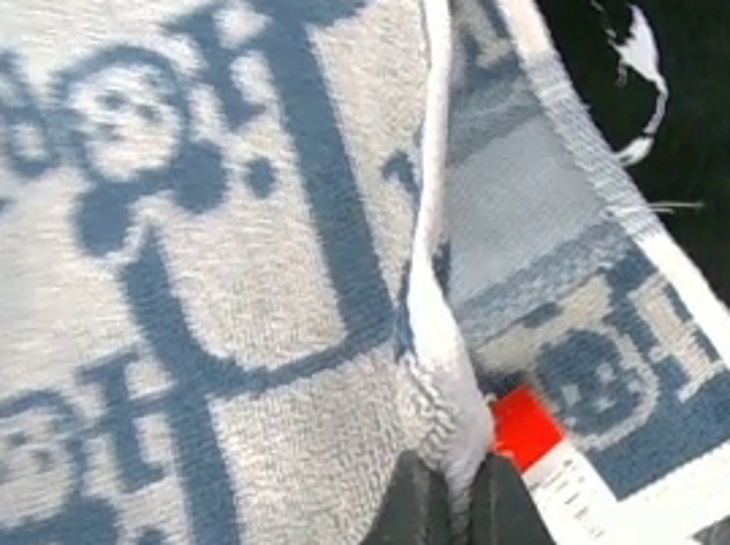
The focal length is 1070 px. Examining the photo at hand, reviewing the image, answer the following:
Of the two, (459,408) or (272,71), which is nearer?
(459,408)

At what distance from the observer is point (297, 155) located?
0.645 ft

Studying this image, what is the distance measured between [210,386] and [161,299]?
0.019 m

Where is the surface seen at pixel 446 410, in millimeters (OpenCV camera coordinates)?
(11, 19, 141)

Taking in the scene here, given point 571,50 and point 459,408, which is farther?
point 571,50

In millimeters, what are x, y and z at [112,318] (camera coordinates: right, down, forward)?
(-47, 9, 205)

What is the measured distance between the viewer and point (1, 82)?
21.1 centimetres

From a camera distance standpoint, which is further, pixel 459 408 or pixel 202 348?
pixel 202 348

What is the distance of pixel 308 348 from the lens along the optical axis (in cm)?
19.5

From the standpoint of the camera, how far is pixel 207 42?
0.200 meters

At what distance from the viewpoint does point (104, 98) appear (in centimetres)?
20.7

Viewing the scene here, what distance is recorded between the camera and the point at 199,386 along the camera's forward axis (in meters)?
0.200

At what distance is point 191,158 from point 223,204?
0.035 ft

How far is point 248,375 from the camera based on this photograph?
0.649 feet

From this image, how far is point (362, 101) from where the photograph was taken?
0.628ft

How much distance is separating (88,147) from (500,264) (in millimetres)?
81

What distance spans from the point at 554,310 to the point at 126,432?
8.4cm

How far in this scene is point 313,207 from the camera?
196 mm

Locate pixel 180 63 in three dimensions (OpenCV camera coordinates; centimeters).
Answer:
(-3.3, -3.8, 20.2)

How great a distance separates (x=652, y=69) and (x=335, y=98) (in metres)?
0.063
